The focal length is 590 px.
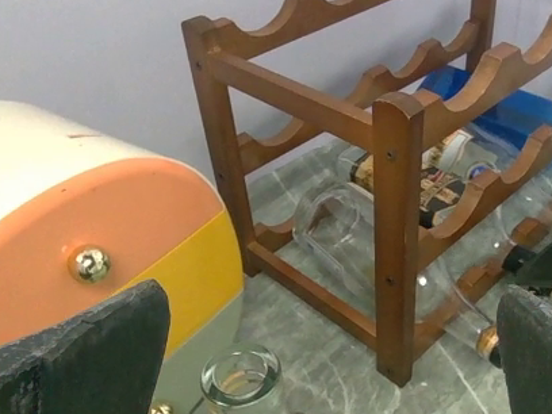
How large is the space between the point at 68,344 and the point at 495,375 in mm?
459

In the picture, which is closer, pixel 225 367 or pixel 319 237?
pixel 225 367

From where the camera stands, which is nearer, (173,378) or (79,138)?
(79,138)

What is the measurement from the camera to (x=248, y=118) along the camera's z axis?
672 millimetres

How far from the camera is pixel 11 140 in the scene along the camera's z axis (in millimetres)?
391

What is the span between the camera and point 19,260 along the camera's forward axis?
32.5 centimetres

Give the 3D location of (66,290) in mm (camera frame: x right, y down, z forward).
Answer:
(-117, 48, 349)

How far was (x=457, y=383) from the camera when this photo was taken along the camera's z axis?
1.588 feet

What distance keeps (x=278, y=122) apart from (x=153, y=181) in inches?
13.59

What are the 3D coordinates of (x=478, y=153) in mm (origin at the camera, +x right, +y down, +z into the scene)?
(229, -61, 638)

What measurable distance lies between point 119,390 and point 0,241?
0.222 metres

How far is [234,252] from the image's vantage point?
0.456 m

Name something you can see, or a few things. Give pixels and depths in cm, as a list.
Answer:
- rack (397,169): 35.9 cm

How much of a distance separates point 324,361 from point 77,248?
26.2 centimetres

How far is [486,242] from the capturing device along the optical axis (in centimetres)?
55.3

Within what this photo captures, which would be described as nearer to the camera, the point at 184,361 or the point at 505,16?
the point at 184,361

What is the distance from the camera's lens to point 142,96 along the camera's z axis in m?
0.628

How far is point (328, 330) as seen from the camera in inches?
21.72
